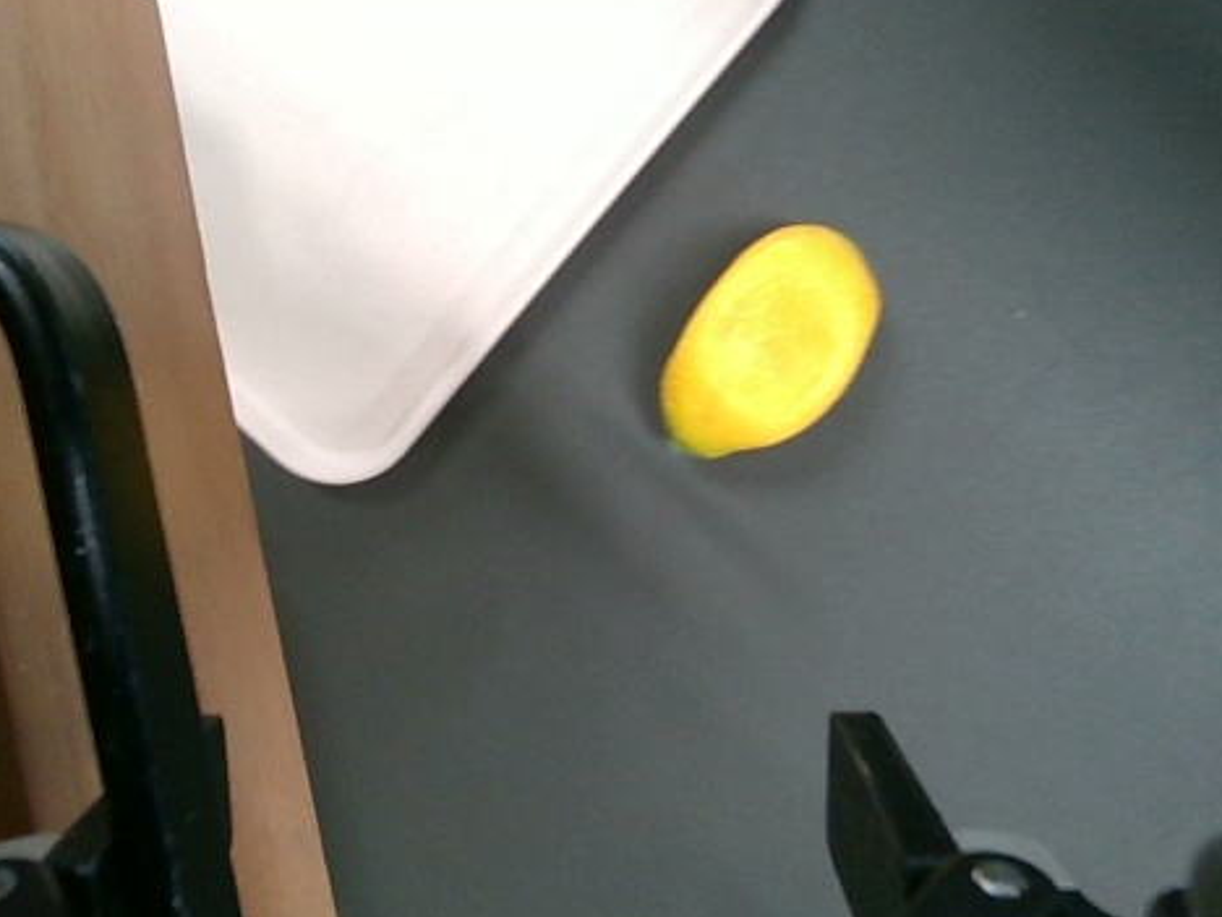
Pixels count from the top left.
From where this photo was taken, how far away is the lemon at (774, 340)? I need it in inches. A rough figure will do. 13 in
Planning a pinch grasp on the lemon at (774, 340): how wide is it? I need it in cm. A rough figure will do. 6 cm
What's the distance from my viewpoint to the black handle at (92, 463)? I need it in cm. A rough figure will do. 11 cm
